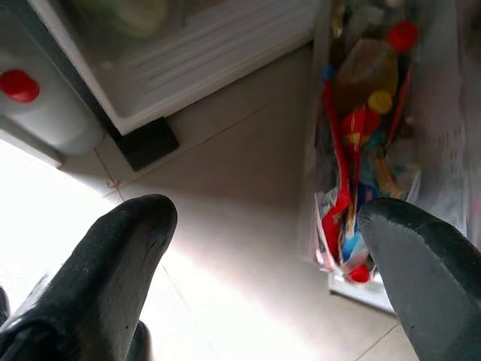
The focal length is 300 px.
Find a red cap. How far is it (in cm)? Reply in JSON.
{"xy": [20, 84], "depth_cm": 40.2}
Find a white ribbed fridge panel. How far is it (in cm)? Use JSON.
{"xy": [204, 53], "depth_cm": 60.5}
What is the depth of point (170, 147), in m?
0.648
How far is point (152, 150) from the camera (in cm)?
63.4
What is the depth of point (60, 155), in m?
0.622
